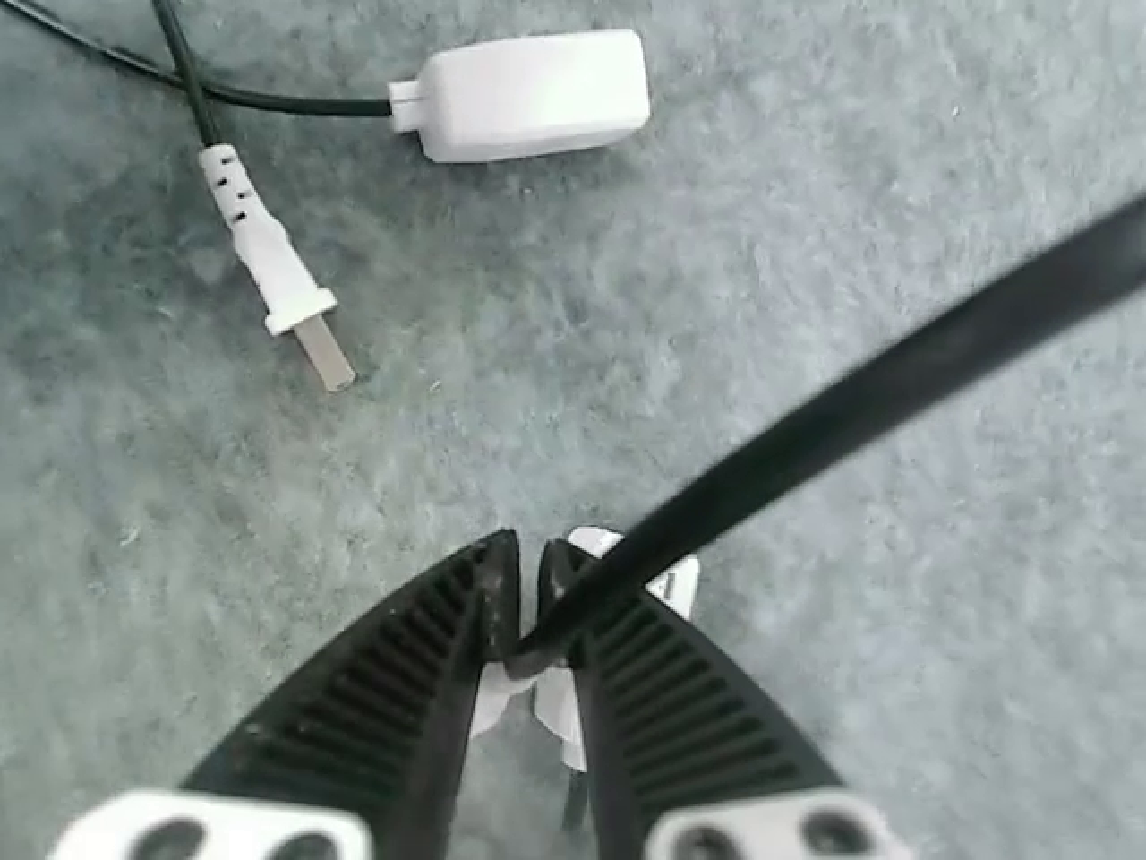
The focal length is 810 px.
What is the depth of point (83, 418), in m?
0.168
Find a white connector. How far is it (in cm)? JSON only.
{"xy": [296, 300], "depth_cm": 16.6}
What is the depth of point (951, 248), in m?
0.252
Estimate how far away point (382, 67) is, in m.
0.189
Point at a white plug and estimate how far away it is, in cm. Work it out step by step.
Location: (527, 97)
Edge pixels: (393, 113), (645, 82)
Apparent size = √((645 - 393)² + (113 - 82)²) = 254 px
Real size ≈ 5.7 cm
Depth = focal length × real size / apparent size = 810 × 5.7 / 254 = 18.2 cm
